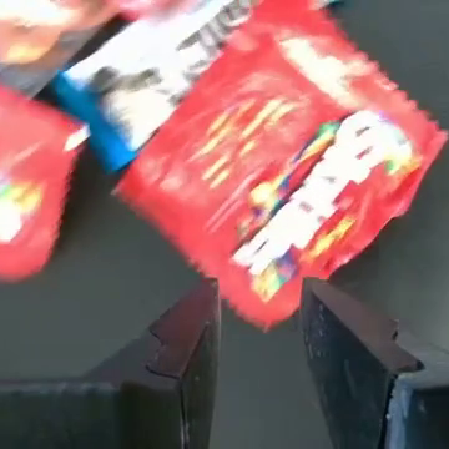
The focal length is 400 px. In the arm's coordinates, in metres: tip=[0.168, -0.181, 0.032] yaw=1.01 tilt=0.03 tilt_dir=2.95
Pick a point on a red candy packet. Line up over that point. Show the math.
Red candy packet: pixel (276, 173)
Where the gripper would land: (260, 259)
Offset right in the picture ≈ 0.004 m
Offset up in the picture ≈ 0.028 m
Picture right, in the arm's axes = (cos(yaw), sin(yaw)) = (cos(1.01), sin(1.01)) = (0.532, 0.847)
Picture up, in the arm's axes = (-sin(yaw), cos(yaw)) = (-0.847, 0.532)
Move = offset right * picture right + offset up * picture up = 0.004 * (0.532, 0.847) + 0.028 * (-0.847, 0.532) = (-0.022, 0.018) m
Goal = tip + move = (0.168, -0.181) + (-0.022, 0.018) = (0.146, -0.163) m
Length of the move = sqrt((-0.022)^2 + 0.018^2) = 0.028 m
Lined up before moving (within 0.02 m)? 0.028 >= 0.02, so no
